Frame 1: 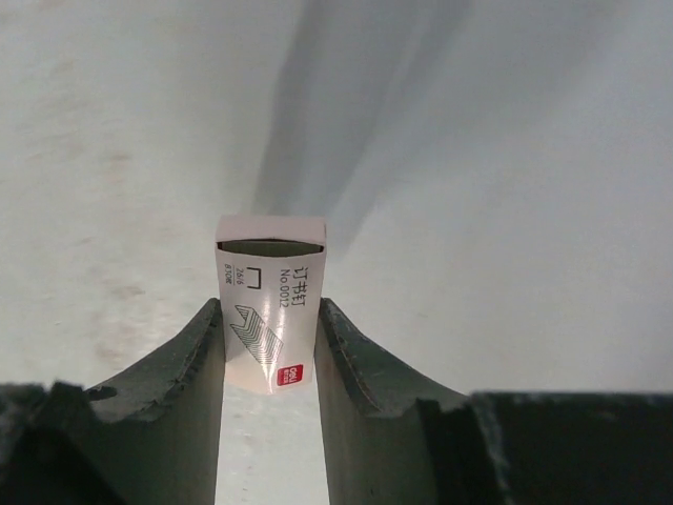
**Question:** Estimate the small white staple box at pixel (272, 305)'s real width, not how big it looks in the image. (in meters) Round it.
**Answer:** 0.03m

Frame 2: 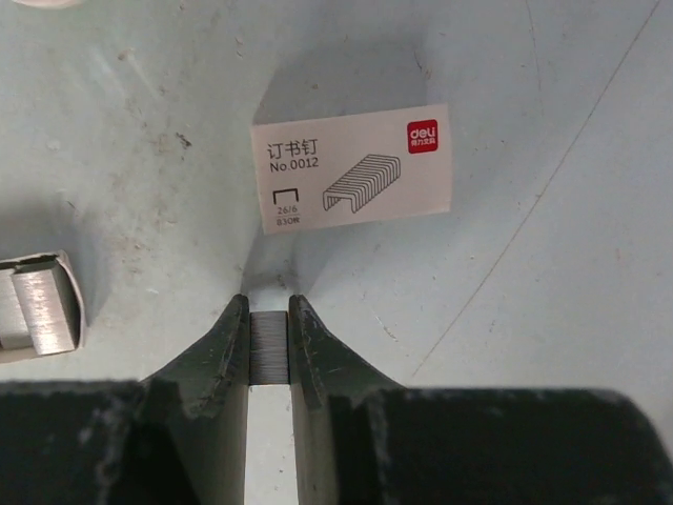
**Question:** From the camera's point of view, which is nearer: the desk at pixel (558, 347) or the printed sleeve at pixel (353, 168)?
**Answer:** the printed sleeve

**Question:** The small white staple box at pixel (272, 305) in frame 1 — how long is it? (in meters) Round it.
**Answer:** 0.06m

